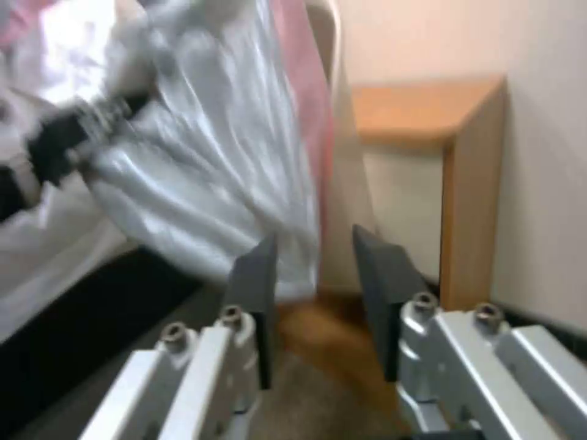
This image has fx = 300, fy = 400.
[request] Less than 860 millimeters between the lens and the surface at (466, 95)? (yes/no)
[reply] yes
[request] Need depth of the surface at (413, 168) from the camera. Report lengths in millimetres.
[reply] 397
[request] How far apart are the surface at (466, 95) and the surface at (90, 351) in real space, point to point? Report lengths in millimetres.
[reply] 695
